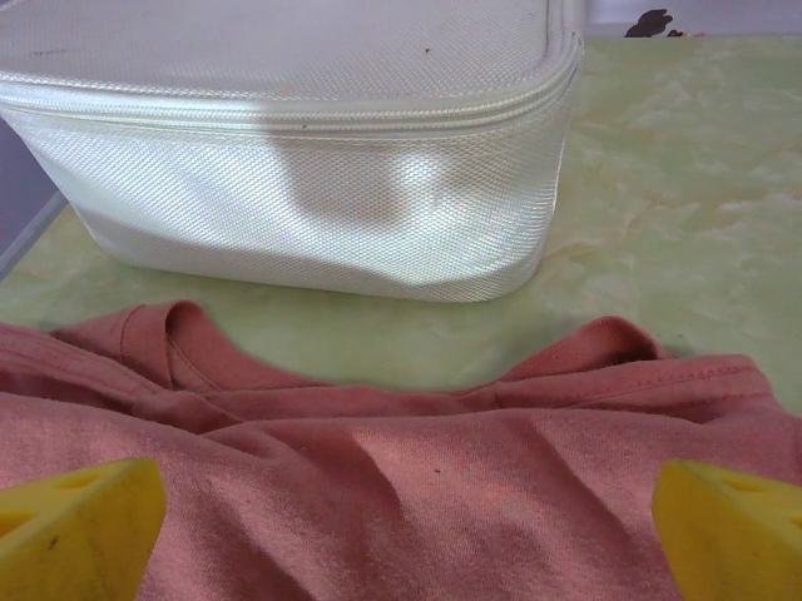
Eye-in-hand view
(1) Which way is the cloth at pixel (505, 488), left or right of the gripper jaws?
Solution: right
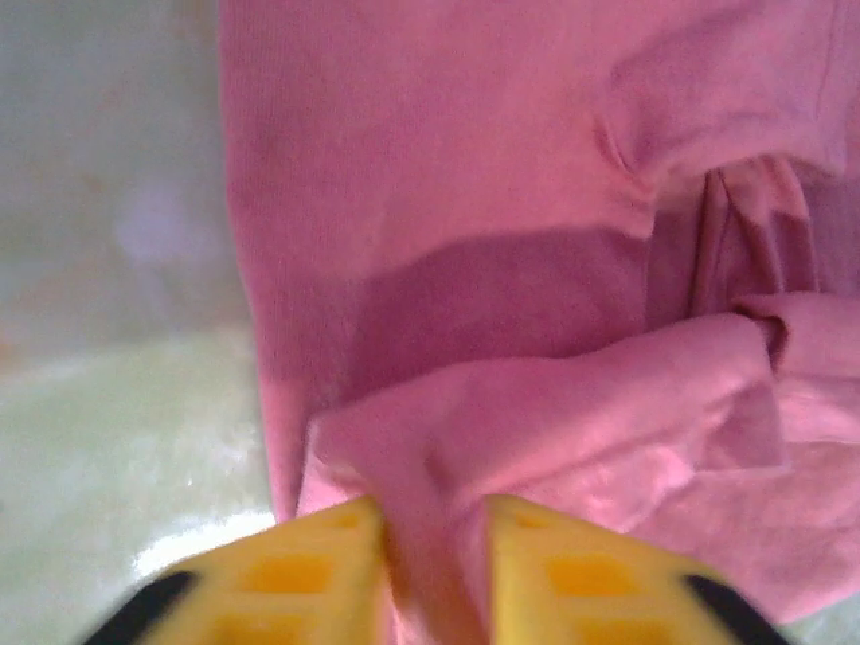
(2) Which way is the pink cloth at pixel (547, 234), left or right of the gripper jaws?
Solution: right
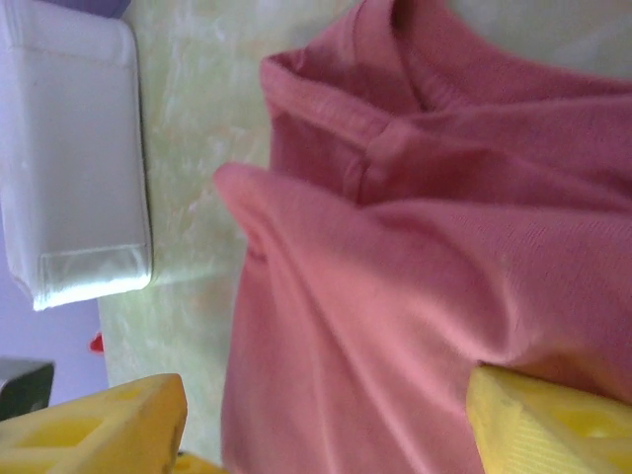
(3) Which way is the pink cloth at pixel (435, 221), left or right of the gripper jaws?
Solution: right
